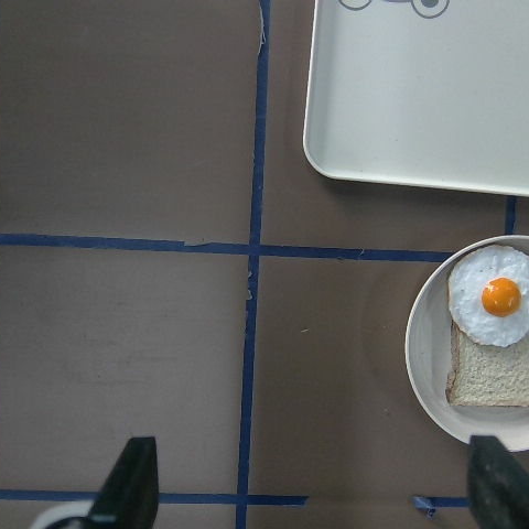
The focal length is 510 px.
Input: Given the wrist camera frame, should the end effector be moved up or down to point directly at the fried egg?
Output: up
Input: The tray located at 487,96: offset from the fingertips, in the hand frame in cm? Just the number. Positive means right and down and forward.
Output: [18.7, -17.8, 33.6]
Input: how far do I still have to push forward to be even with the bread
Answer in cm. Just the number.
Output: 30.5
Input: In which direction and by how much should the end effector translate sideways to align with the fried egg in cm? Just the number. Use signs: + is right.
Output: 18.8
